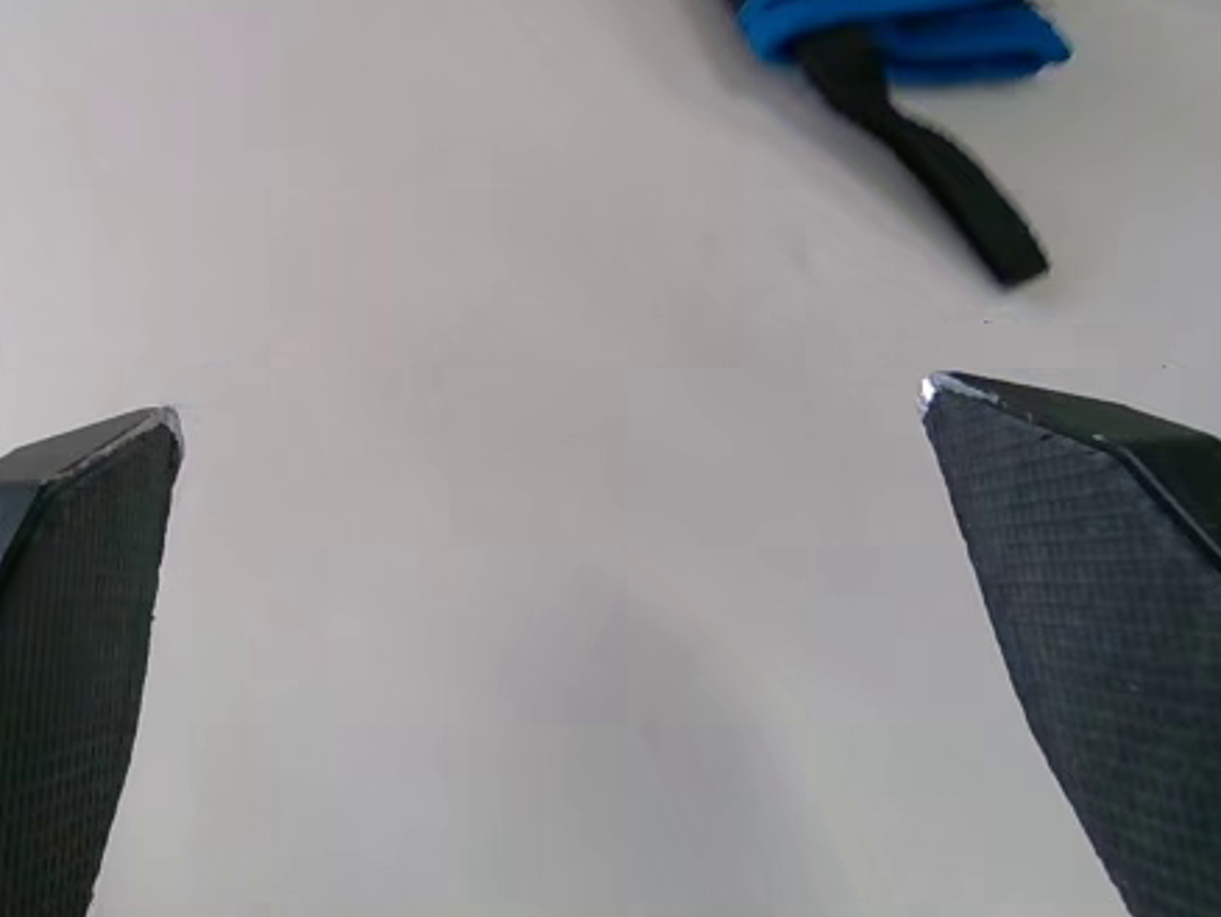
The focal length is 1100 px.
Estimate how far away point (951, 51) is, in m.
0.22
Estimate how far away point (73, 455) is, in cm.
8.0
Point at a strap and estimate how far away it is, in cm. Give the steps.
Pixel: (843, 59)
Opposite edges: (820, 35), (1027, 280)
Apparent size = √((1027 - 820)² + (280 - 35)²) = 321 px
Actual size ≈ 6.1 cm
Depth = focal length × actual size / apparent size = 1100 × 6.1 / 321 = 20.9 cm
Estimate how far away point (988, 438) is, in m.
0.09
